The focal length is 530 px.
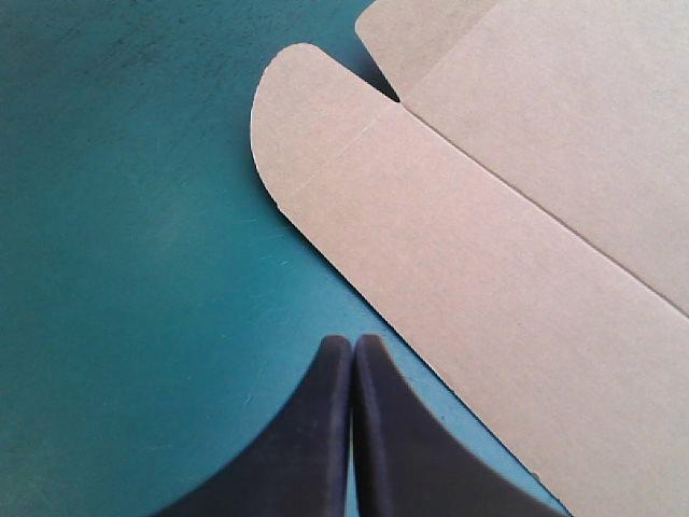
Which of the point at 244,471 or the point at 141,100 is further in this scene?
the point at 141,100

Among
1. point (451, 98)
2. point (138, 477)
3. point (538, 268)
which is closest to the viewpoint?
point (138, 477)

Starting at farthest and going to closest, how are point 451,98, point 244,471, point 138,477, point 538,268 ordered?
point 451,98
point 538,268
point 138,477
point 244,471

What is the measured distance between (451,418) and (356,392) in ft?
0.557

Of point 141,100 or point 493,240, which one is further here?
point 141,100

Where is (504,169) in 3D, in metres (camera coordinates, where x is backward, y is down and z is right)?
(-0.336, -0.040, 0.101)

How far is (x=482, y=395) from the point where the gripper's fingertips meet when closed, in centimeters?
15.2

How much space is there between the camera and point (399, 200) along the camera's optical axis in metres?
0.324

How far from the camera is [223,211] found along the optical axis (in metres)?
0.326

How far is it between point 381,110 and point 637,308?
7.93 inches

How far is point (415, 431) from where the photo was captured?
8.0 centimetres

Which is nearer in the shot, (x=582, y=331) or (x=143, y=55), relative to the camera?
(x=582, y=331)

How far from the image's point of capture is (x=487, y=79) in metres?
0.389

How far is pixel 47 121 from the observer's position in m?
0.378

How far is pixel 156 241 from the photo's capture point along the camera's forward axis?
1.028 feet

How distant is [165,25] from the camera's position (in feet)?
1.457

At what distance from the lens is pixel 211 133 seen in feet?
1.204

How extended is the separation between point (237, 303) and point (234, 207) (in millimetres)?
68

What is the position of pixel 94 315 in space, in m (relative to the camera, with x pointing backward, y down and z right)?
(-0.285, 0.043, -0.132)

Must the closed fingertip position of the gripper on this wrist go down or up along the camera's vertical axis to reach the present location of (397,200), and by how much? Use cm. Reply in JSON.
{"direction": "up", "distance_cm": 5.2}

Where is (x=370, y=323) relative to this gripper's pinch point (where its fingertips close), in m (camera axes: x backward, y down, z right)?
(-0.156, 0.015, 0.013)

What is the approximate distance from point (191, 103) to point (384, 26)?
0.168 m

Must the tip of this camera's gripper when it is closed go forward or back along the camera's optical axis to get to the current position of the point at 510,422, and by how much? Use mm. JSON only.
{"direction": "forward", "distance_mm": 123}

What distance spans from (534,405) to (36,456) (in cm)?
22.9

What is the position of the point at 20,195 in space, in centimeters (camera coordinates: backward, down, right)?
(-33.6, -2.4, -20.2)

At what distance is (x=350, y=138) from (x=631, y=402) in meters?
0.221

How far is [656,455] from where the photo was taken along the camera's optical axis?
236mm
